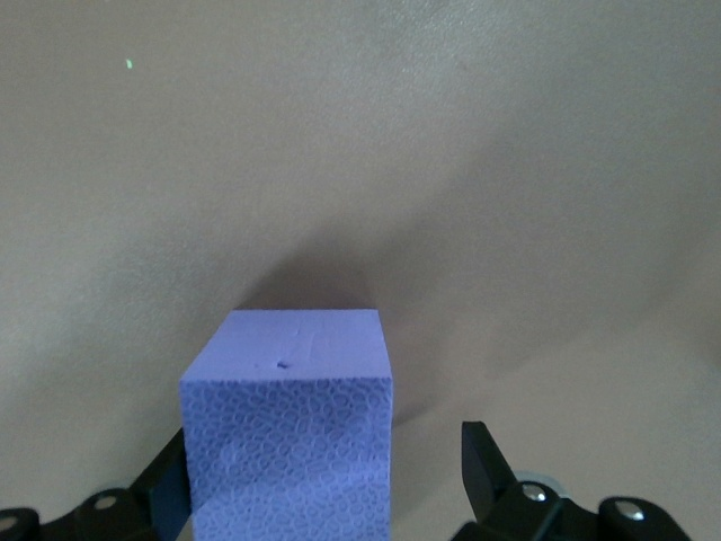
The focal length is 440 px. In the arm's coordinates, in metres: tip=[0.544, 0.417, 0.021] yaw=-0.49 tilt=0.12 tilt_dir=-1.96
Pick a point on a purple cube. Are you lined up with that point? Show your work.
Purple cube: at (286, 393)
Where the gripper would land: (334, 431)
Offset right in the image: about -0.010 m
Offset up in the image: about 0.039 m
Image right, in the arm's axes = (cos(yaw), sin(yaw)) = (cos(-0.49), sin(-0.49)) = (0.882, -0.471)
Image up, in the arm's axes = (-sin(yaw), cos(yaw)) = (0.471, 0.882)
Move = offset right * image right + offset up * image up = -0.010 * (0.882, -0.471) + 0.039 * (0.471, 0.882) = (0.010, 0.039) m
Goal = tip + move = (0.544, 0.417) + (0.010, 0.039) = (0.554, 0.456) m
Distance to move = sqrt(0.010^2 + 0.039^2) = 0.040 m
Lined up (within 0.02 m)? 0.040 >= 0.02, so no
